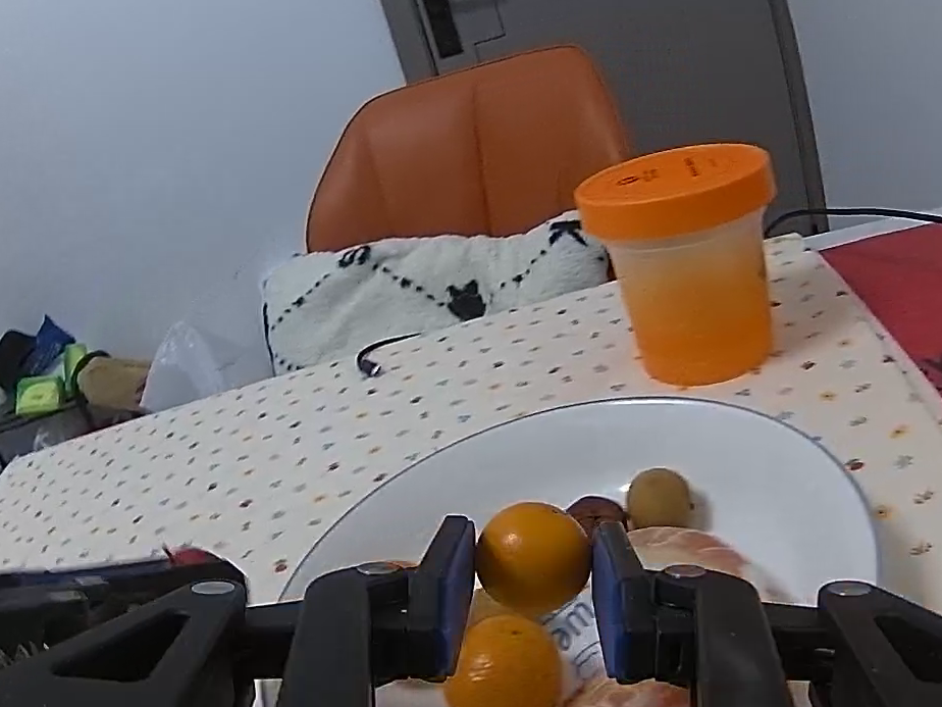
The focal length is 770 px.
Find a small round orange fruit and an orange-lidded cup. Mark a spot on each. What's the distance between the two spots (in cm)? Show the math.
Small round orange fruit: pixel (530, 547), depth ≈ 13.2 cm
Orange-lidded cup: pixel (678, 215), depth ≈ 34.9 cm
Difference in the image plane ≈ 11.9 cm
Depth difference = 34.9 − 13.2 = 21.7 cm
Distance = √(difference in the image plane² + depth difference²) = √(11.9² + 21.7²) = 24.7 cm
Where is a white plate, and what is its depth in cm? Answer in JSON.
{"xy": [774, 492], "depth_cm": 26.4}
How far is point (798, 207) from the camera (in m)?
1.789
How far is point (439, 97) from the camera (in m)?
0.999
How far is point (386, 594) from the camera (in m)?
0.100
